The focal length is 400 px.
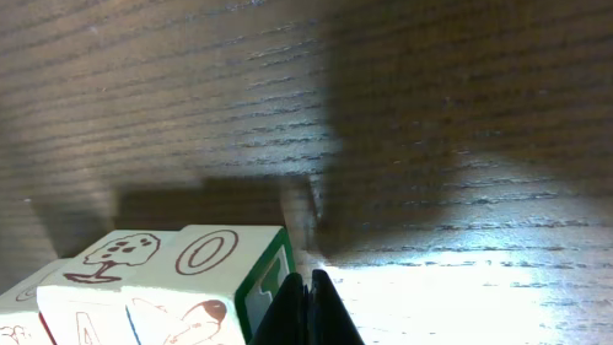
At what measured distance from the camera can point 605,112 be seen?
0.073m

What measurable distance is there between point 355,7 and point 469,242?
57 mm

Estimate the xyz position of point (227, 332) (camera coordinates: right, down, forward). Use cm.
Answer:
(-1.6, 3.3, 8.3)

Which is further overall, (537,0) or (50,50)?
(50,50)

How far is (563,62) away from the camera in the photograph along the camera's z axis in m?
0.072

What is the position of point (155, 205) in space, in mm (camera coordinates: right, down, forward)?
(-45, 10, 117)

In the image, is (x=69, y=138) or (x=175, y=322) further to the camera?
(x=69, y=138)

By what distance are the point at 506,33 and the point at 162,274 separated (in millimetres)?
87

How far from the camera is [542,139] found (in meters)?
0.078

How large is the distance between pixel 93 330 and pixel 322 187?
6.6cm

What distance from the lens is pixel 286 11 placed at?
3.31 inches

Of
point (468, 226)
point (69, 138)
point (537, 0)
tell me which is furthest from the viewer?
point (69, 138)

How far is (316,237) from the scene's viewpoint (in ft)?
0.340

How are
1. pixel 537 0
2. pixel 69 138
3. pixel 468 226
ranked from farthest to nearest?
1. pixel 69 138
2. pixel 468 226
3. pixel 537 0

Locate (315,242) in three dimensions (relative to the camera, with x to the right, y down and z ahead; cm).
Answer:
(0.2, 1.8, 10.4)

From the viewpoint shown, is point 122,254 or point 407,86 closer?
point 407,86

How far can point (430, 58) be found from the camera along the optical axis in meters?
0.079

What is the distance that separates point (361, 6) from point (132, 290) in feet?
0.256

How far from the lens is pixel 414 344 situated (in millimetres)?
107

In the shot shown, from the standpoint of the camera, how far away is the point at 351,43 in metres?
0.082

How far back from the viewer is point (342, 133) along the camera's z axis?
0.297ft

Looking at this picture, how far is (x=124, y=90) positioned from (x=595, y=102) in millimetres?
107

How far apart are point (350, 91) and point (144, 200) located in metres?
0.071
